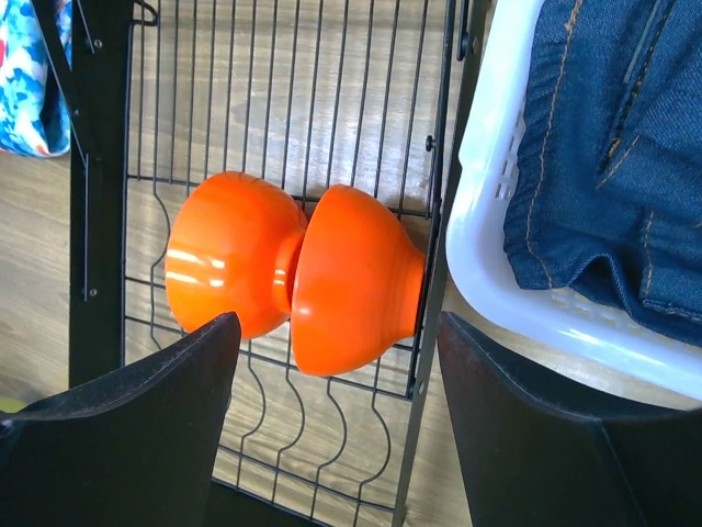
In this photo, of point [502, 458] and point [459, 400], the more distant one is point [459, 400].
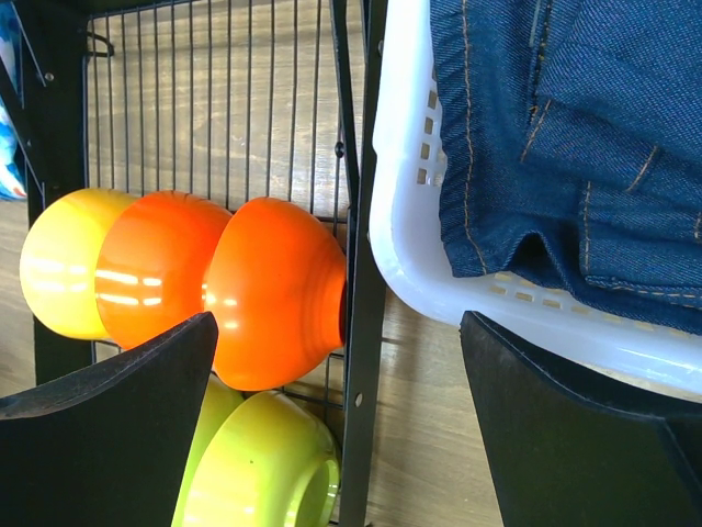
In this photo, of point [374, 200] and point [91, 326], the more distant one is point [91, 326].
